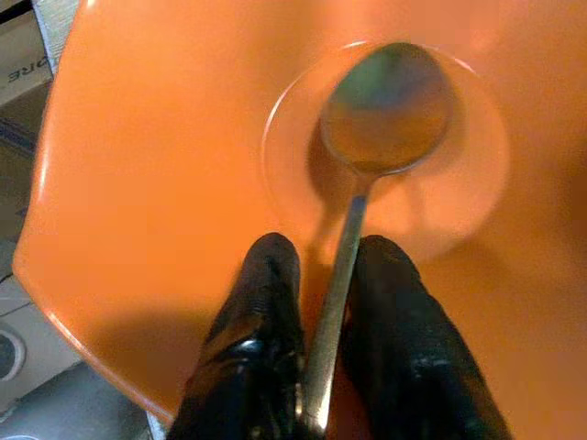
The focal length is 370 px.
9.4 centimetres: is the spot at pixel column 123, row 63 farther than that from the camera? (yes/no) yes
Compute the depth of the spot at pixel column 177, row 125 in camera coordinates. 13.3 centimetres
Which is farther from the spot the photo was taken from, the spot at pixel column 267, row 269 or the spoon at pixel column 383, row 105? the spoon at pixel column 383, row 105
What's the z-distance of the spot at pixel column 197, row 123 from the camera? 13.5 centimetres
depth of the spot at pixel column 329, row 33 13.8 centimetres
